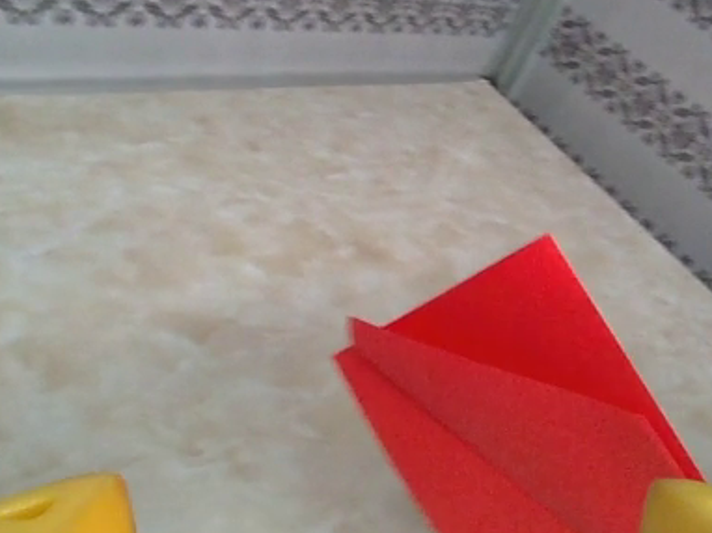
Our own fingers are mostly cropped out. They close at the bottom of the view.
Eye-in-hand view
| the red folded layers at <524, 437> left or right of hand | Right. |
| fingertip plane to the red folded layers at <524, 437> | 0.11 meters. |
